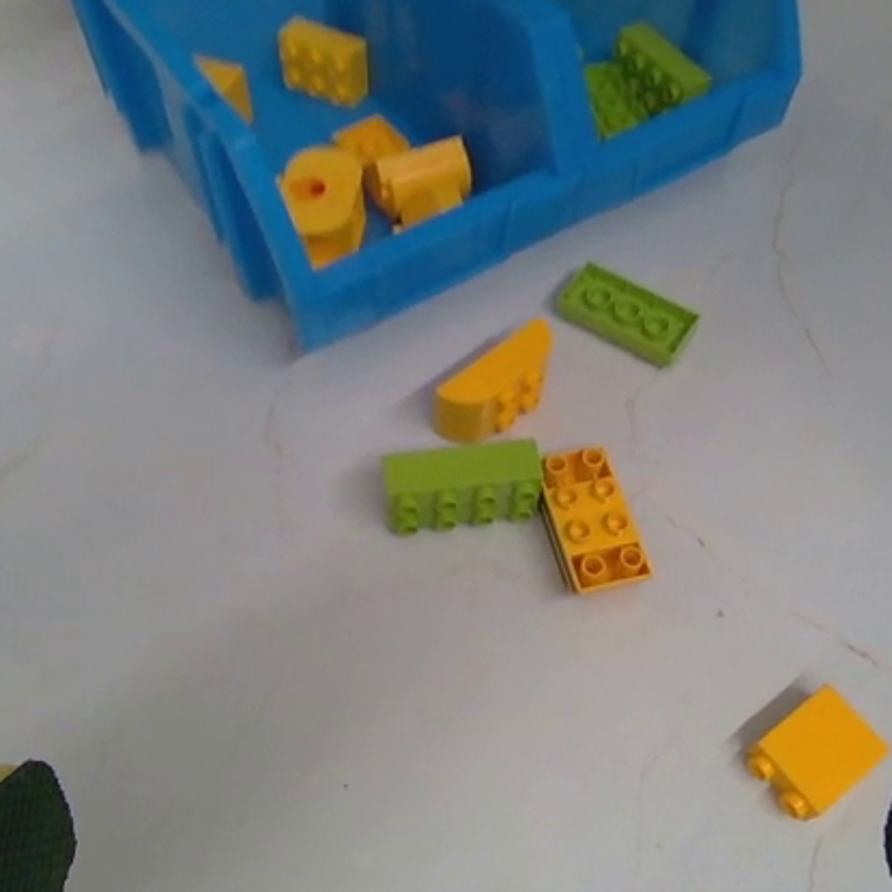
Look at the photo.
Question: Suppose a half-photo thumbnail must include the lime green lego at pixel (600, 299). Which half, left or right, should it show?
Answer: right

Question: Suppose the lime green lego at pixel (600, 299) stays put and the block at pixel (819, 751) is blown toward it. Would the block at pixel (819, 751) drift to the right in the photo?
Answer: no

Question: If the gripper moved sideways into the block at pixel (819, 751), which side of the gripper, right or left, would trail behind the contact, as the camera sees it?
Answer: left

